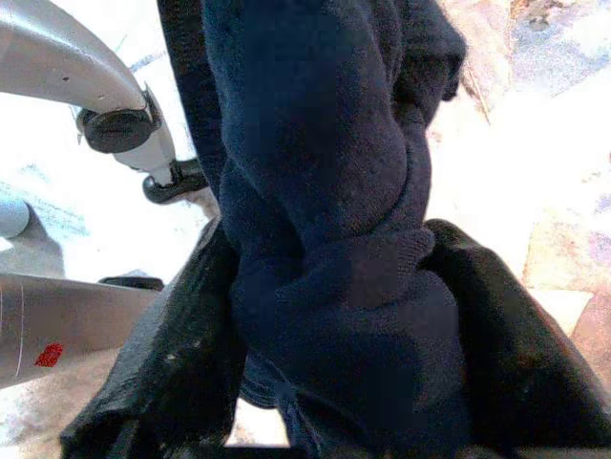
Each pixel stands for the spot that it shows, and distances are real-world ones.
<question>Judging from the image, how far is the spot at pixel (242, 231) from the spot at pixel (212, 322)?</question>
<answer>about 1.8 cm</answer>
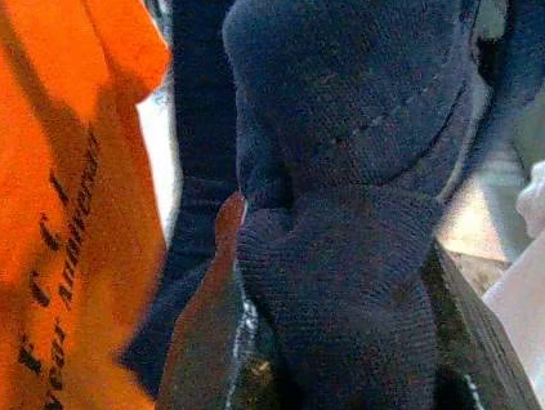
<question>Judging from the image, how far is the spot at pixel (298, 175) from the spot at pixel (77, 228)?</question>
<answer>about 27.8 cm</answer>
